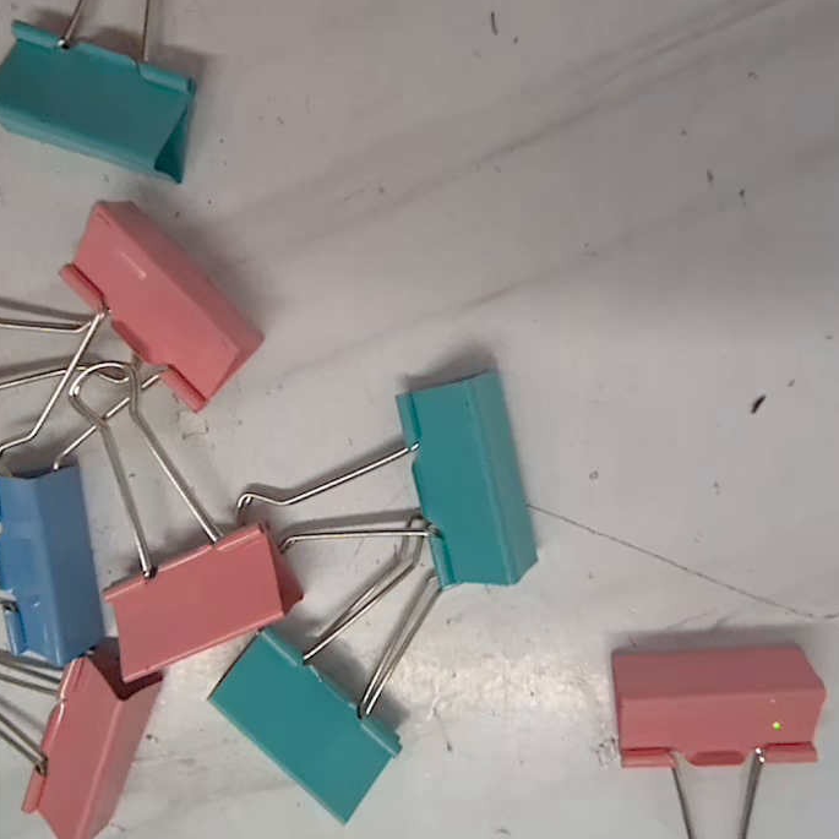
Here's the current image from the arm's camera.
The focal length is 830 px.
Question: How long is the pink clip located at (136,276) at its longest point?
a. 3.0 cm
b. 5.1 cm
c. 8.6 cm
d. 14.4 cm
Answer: b

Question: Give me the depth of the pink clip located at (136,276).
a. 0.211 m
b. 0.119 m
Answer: a

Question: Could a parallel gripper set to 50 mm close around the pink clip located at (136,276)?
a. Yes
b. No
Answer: a

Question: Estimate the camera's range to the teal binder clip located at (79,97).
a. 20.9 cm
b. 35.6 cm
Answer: a

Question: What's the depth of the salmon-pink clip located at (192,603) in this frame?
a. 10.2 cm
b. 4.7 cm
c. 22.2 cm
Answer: c

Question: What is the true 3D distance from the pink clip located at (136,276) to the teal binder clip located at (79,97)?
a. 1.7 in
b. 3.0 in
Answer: a

